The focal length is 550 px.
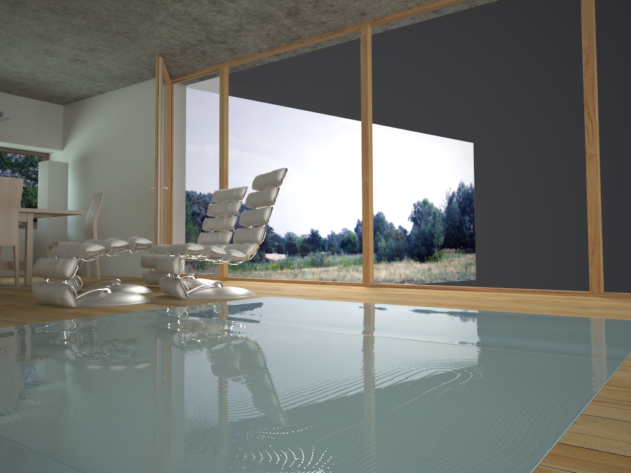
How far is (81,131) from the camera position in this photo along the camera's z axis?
302 inches

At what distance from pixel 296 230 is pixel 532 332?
343 cm

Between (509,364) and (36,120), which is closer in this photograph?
(509,364)

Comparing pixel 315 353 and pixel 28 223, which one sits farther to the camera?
pixel 28 223

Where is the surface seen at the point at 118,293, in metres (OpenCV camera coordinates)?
(-1.31, 0.49, 3.62)

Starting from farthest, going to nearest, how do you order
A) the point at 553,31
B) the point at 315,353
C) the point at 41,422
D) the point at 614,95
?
the point at 553,31 → the point at 614,95 → the point at 315,353 → the point at 41,422

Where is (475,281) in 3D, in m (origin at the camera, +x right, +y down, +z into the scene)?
(1.28, 0.49, 4.39)

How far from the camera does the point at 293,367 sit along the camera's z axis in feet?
5.38

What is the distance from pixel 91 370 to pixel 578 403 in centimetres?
132

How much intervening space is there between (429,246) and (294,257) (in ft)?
4.83

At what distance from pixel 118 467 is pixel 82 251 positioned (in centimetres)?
268

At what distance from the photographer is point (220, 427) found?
109cm

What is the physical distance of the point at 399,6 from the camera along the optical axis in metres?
4.75

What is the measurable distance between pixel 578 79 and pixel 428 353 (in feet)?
9.91

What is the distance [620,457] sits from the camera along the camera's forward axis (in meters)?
0.93

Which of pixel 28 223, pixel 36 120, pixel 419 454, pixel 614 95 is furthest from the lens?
pixel 36 120

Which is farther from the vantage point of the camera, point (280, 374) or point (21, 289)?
point (21, 289)

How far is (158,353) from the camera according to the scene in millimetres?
1860

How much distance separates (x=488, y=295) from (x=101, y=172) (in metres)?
5.44

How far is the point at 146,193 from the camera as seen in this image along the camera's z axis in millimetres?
6732

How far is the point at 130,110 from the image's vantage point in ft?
22.9

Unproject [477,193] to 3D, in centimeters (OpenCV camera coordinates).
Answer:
(131, -22, 440)

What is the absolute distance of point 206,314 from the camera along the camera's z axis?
2958mm
